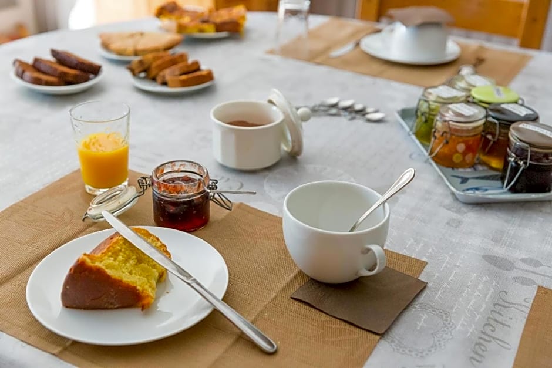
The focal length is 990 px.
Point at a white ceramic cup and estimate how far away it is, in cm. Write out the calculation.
Pixel: (330, 230)
Endpoints: (287, 195), (383, 267)
Size in the image = √((383 − 287)² + (267 − 195)²) = 120 px
Physical size ≈ 11.6 cm
Depth = focal length × physical size ÷ size in the image = 990 × 11.6 ÷ 120 = 95.7 cm
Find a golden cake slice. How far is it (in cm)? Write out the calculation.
Pixel: (114, 276)
Endpoints: (61, 296), (170, 255)
Size in the image = √((170 − 61)² + (296 − 255)²) = 116 px
Physical size ≈ 10.6 cm
Depth = focal length × physical size ÷ size in the image = 990 × 10.6 ÷ 116 = 90.5 cm
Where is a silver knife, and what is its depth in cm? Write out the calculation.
Pixel: (193, 284)
Endpoints: (101, 212), (274, 350)
Size in the image = √((274 − 101)² + (350 − 212)²) = 221 px
Physical size ≈ 20.4 cm
Depth = focal length × physical size ÷ size in the image = 990 × 20.4 ÷ 221 = 91.4 cm
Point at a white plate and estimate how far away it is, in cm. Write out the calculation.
Pixel: (128, 321)
Endpoints: (28, 305), (227, 280)
Size in the image = √((227 − 28)² + (305 − 280)²) = 201 px
Physical size ≈ 18.5 cm
Depth = focal length × physical size ÷ size in the image = 990 × 18.5 ÷ 201 = 91.1 cm
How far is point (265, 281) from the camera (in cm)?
96.8
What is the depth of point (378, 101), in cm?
146.1
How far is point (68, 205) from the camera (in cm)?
109.3
